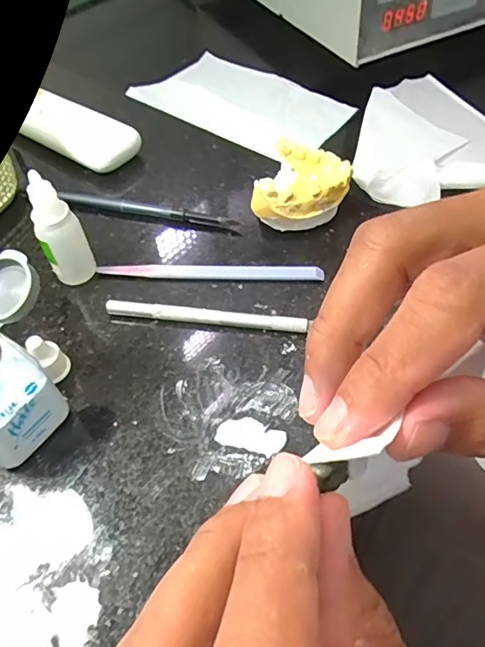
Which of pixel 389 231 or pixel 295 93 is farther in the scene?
pixel 295 93

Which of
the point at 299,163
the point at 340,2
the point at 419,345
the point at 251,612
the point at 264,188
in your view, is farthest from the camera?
the point at 340,2

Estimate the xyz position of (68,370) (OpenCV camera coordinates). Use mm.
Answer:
(-94, 25, 259)

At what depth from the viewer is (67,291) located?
295 millimetres

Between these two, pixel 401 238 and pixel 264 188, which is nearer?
pixel 401 238

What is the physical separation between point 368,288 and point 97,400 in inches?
6.85

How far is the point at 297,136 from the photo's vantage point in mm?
433

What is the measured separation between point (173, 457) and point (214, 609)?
14.2 centimetres

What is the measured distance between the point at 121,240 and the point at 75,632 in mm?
221

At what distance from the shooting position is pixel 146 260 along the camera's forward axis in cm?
30.8

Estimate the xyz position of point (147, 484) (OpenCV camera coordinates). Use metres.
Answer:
(-0.044, 0.075, 0.221)

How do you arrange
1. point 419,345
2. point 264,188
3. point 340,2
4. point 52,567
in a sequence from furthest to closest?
point 340,2
point 264,188
point 52,567
point 419,345

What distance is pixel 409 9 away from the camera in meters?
0.428

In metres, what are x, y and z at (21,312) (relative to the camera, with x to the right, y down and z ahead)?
(-0.094, -0.005, 0.205)

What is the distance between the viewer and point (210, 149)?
0.379 meters

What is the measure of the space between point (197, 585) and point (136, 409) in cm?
16.0

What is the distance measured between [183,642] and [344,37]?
0.476 m

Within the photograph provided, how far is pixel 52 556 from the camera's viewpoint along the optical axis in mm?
204

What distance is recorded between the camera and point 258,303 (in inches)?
11.15

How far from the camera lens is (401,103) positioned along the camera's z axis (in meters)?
0.434

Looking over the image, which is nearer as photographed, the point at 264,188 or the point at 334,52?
the point at 264,188

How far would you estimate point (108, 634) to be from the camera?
0.187 metres

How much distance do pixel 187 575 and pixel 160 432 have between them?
0.147m
